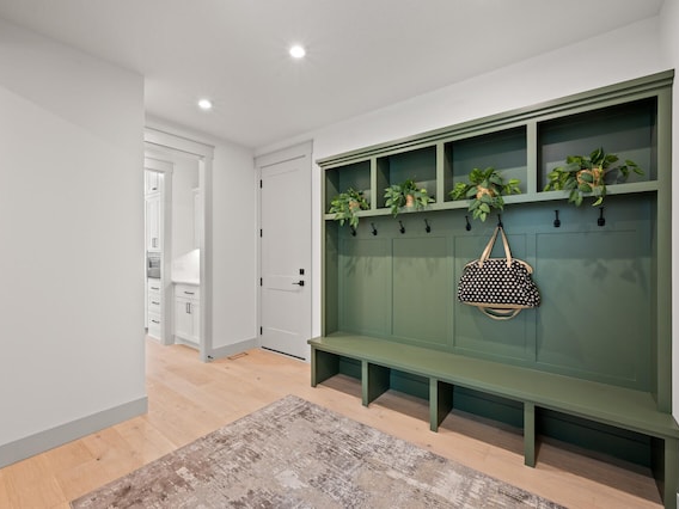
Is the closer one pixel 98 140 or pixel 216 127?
pixel 98 140

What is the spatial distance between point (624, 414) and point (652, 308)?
0.68 meters

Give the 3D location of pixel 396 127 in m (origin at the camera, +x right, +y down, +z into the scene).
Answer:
(0.54, -1.22, 3.12)

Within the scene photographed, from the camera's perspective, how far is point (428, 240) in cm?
289

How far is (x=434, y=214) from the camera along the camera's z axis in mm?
2835

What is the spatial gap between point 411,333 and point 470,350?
20.4 inches

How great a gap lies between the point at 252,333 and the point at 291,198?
191 centimetres

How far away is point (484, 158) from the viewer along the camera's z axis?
2607 millimetres

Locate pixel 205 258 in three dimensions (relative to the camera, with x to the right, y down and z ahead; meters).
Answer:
(-1.64, 0.05, 3.88)

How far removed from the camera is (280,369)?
3.61 meters

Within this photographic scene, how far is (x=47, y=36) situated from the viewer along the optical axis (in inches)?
82.4

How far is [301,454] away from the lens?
2101 millimetres

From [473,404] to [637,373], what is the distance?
106 cm

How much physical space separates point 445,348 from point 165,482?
218cm

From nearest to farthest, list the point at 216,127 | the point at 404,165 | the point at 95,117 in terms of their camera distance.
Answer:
1. the point at 95,117
2. the point at 404,165
3. the point at 216,127

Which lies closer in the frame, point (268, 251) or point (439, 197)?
point (439, 197)

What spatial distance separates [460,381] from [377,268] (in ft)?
4.32

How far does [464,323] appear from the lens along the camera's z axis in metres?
2.68

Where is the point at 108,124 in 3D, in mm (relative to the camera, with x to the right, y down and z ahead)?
(-1738, -974, 2378)

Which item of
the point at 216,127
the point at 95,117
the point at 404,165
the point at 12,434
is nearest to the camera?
the point at 12,434

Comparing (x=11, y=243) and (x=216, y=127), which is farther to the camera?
(x=216, y=127)

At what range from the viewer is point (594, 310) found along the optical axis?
7.18 ft

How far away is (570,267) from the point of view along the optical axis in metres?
2.26
